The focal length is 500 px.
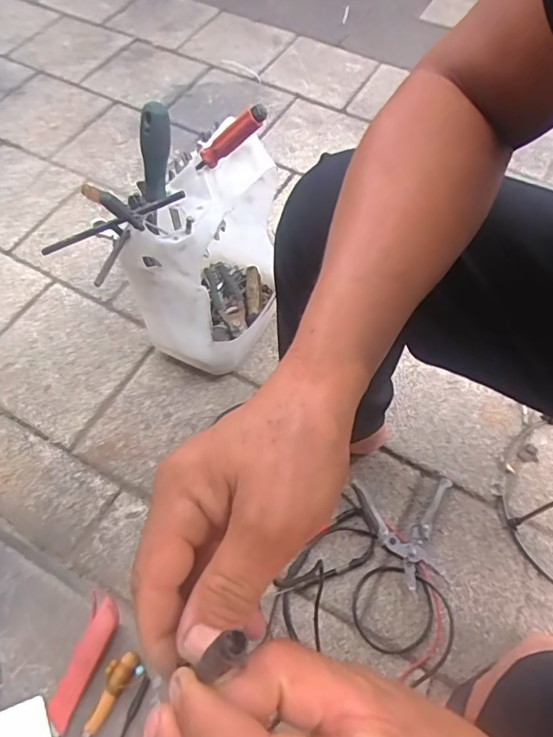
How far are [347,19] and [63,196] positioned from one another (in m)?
0.961

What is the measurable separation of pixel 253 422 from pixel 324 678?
108 millimetres

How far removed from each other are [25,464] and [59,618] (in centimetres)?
32.0

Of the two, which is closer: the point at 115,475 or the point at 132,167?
the point at 115,475

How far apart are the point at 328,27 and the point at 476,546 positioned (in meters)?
1.368

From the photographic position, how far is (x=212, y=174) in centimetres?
63.6

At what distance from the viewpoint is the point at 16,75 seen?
3.973 feet

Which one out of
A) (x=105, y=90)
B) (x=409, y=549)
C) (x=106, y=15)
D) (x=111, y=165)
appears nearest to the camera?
(x=409, y=549)

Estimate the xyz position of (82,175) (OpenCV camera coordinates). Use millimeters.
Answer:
(-420, -419, 1074)

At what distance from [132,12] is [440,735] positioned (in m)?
1.725

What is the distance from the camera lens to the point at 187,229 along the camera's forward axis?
0.593 metres

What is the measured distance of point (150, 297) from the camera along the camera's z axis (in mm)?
728

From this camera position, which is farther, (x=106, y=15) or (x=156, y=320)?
(x=106, y=15)

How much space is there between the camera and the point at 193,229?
59.5 centimetres

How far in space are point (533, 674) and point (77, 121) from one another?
51.72 inches

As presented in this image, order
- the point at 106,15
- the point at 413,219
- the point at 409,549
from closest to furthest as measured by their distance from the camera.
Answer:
the point at 413,219, the point at 409,549, the point at 106,15

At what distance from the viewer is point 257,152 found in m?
0.675

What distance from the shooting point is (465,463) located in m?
0.798

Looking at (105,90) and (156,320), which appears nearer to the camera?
(156,320)

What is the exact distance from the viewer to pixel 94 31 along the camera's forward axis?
4.353ft

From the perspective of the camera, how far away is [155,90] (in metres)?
1.235

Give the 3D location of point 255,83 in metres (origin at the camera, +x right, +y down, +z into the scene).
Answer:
(-0.056, -0.736, 1.284)

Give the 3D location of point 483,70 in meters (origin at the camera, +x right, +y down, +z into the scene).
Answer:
(0.122, -0.175, 0.293)
